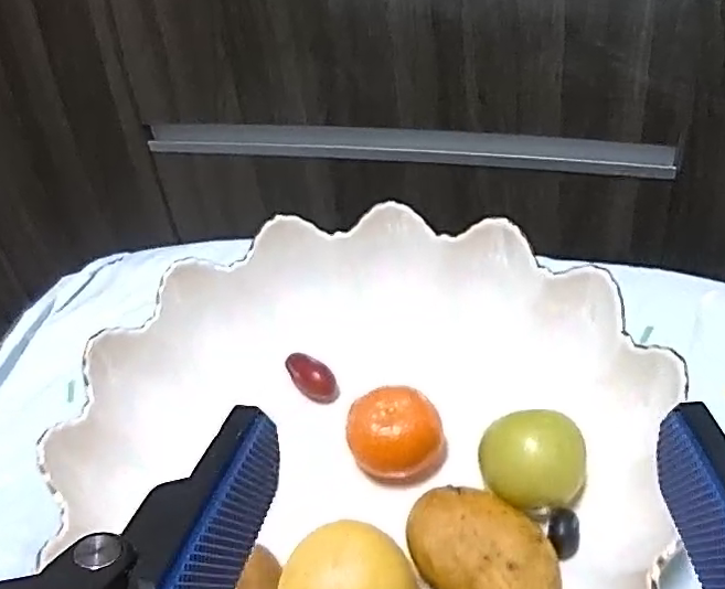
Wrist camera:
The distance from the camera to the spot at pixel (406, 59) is 605 mm.
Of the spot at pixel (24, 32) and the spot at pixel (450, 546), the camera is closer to the spot at pixel (450, 546).
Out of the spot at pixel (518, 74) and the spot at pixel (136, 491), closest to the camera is the spot at pixel (136, 491).
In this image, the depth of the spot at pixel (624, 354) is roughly 294 mm.
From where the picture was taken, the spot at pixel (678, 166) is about 597 mm away.
